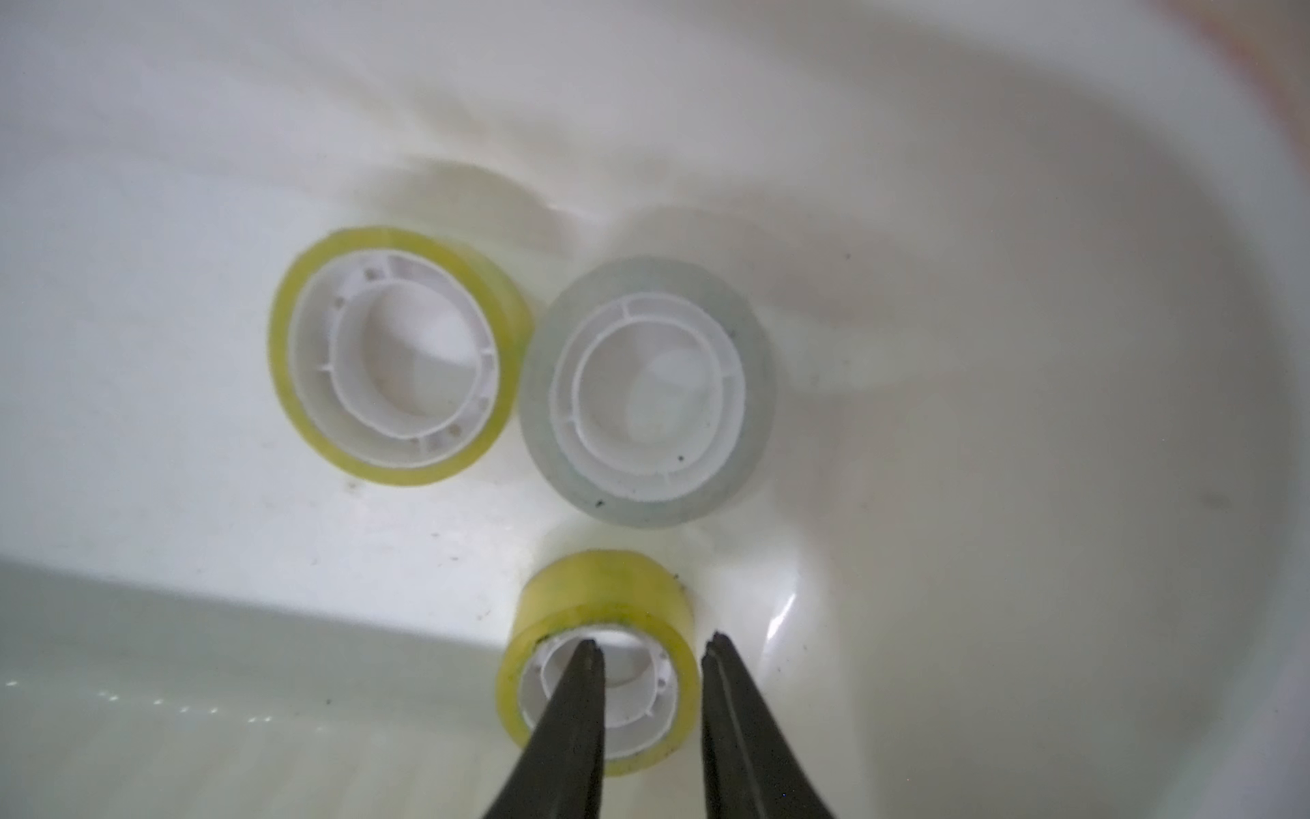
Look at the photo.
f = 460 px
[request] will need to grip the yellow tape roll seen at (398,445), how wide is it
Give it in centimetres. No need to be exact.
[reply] approximately 4 cm
